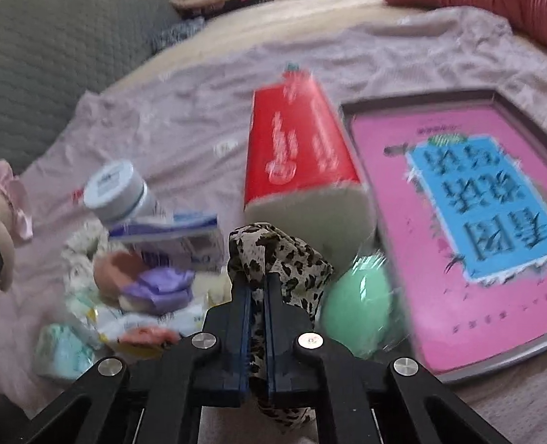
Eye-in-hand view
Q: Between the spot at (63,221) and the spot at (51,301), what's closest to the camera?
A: the spot at (51,301)
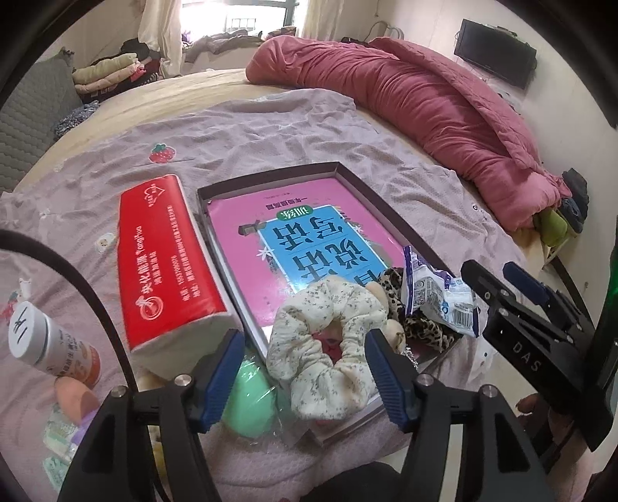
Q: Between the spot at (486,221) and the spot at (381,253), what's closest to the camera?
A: the spot at (381,253)
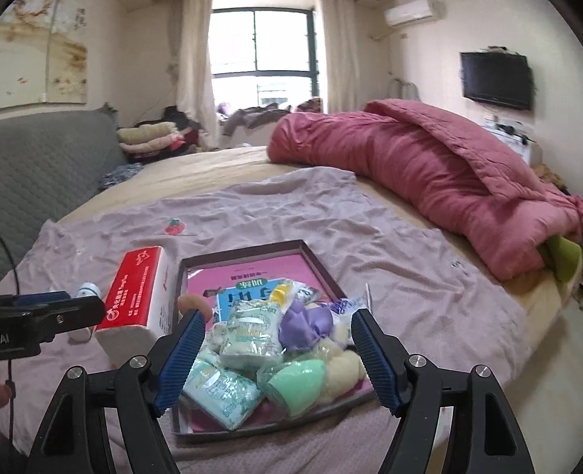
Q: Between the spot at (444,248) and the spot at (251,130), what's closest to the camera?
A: the spot at (444,248)
